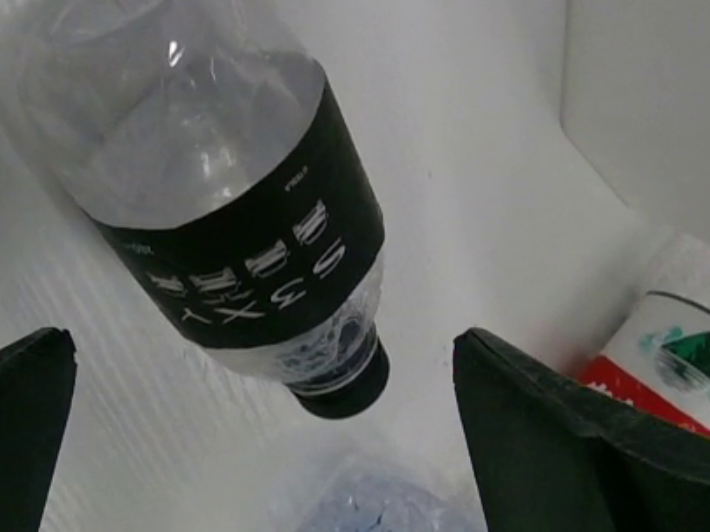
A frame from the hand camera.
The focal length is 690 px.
Estimate the camera's range to the black-label bottle @ column 207, row 182. (in millimeters) Answer in a sentence.
The black-label bottle @ column 207, row 182 sits 133 millimetres from the camera.
Please tell me the depth of the spot at column 570, row 70 as seen from the camera. (in millimeters) Answer in a sentence.
The distance between the camera and the spot at column 570, row 70 comes out to 251 millimetres.
Is the separation between the spot at column 502, row 518 and the camera under 160 millimetres?
yes
What is the Euclidean distance between the spot at column 660, row 434 and the black-label bottle @ column 207, row 182 (millimeters)? Answer in a sentence.
As the crow flies, the spot at column 660, row 434 to the black-label bottle @ column 207, row 182 is 89 millimetres.
